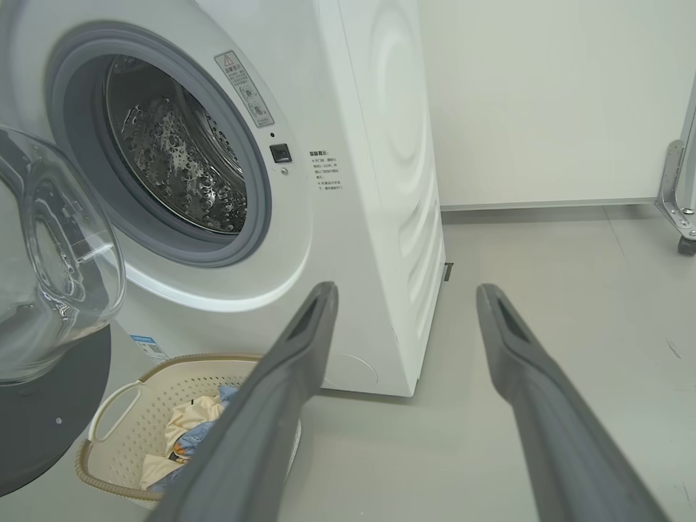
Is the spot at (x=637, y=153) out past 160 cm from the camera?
nope
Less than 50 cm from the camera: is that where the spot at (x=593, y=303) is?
nope
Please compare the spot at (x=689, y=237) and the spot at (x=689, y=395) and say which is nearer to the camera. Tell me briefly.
The spot at (x=689, y=395), by the look of it.
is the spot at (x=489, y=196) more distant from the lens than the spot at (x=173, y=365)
yep
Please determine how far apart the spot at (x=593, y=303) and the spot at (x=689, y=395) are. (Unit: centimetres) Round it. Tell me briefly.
About 24 cm apart.
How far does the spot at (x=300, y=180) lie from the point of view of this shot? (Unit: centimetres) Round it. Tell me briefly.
Roughly 43 cm.
